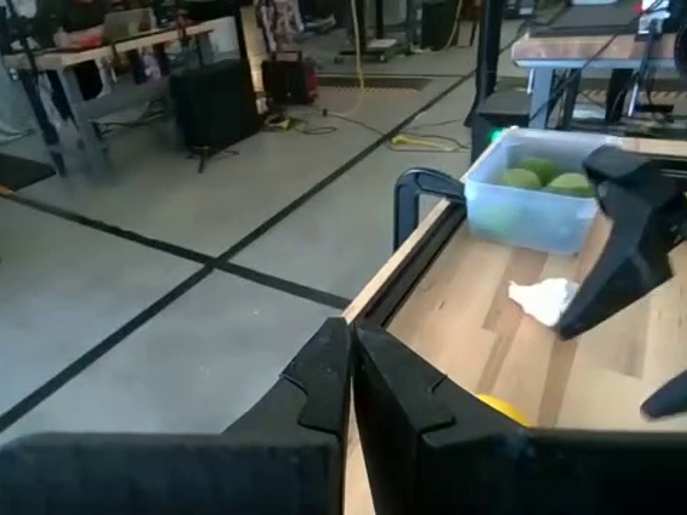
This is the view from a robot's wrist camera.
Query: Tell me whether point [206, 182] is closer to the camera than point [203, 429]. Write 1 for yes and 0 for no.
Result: 0
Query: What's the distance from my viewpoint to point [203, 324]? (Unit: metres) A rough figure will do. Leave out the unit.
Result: 1.8
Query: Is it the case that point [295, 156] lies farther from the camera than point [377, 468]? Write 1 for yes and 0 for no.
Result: 1
